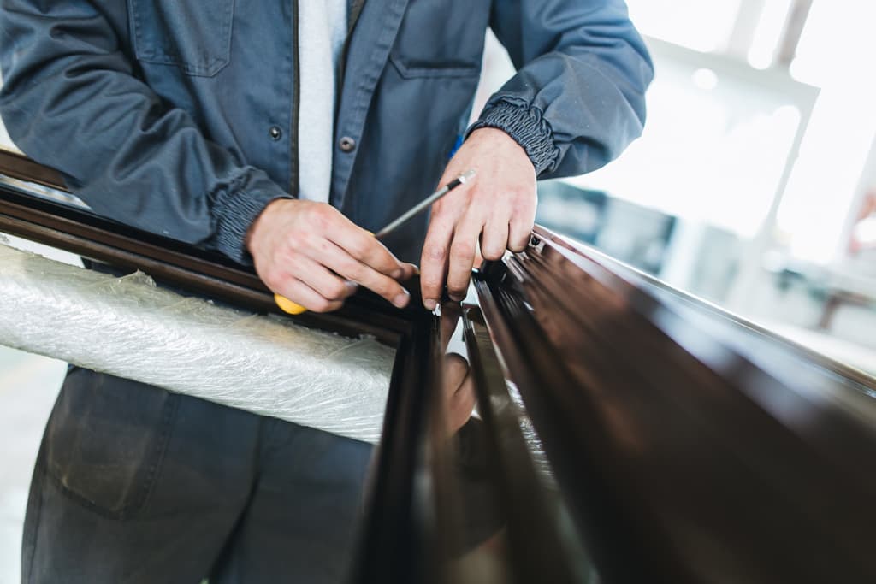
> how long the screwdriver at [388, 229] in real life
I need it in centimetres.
roughly 19.9 cm
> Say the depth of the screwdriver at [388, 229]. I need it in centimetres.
roughly 48.3 cm
